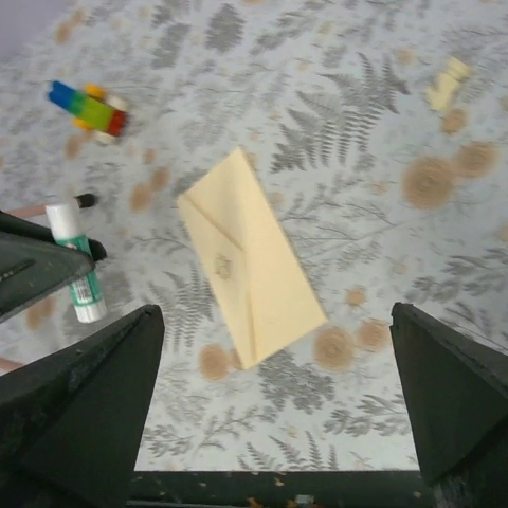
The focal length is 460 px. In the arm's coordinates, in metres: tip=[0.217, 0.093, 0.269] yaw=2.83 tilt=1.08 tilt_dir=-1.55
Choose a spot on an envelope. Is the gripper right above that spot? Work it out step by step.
Envelope: at (262, 291)
Spot straight below the gripper: (453, 310)
Gap right in the picture ≈ -0.187 m
Gap up in the picture ≈ 0.021 m
Picture right, in the arm's axes = (cos(yaw), sin(yaw)) = (cos(2.83), sin(2.83)) = (-0.952, 0.307)
Picture up, in the arm's axes = (-sin(yaw), cos(yaw)) = (-0.307, -0.952)
Move = gap right × picture right + gap up × picture up = -0.187 × (-0.952, 0.307) + 0.021 × (-0.307, -0.952) = (0.172, -0.077) m
Target = tip + move = (0.217, 0.093) + (0.172, -0.077) = (0.389, 0.016) m
Distance to move = √(0.172² + (-0.077)²) = 0.188 m
Lined up (within 0.02 m)? 0.188 ≥ 0.02, so no
